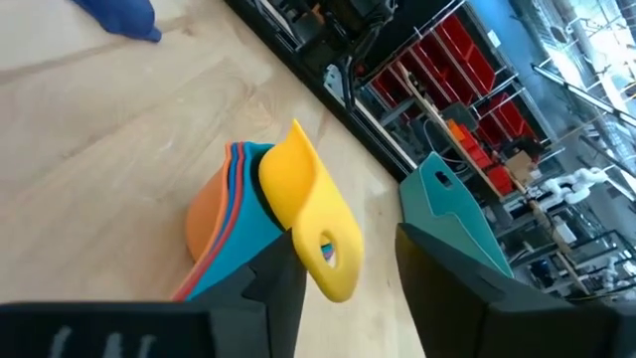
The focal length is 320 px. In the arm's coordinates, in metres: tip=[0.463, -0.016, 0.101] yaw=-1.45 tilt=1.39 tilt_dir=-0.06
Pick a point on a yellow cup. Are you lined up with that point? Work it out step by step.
Yellow cup: pixel (309, 215)
Going straight down, the gripper lands at: (342, 241)
Error right in the picture ≈ -0.016 m
Error up in the picture ≈ -0.001 m
Picture right, in the arm's axes = (cos(yaw), sin(yaw)) = (cos(-1.45), sin(-1.45)) = (0.121, -0.993)
Picture up, in the arm's axes = (-sin(yaw), cos(yaw)) = (0.993, 0.121)
Move = error right · picture right + error up · picture up = -0.016 · (0.121, -0.993) + (-0.001) · (0.993, 0.121) = (-0.003, 0.016) m
New position = tip + move = (0.463, -0.016) + (-0.003, 0.016) = (0.460, 0.000) m
Distance to move = √((-0.003)² + 0.016²) = 0.016 m
Lined up (within 0.02 m)? 0.016 < 0.02, so yes
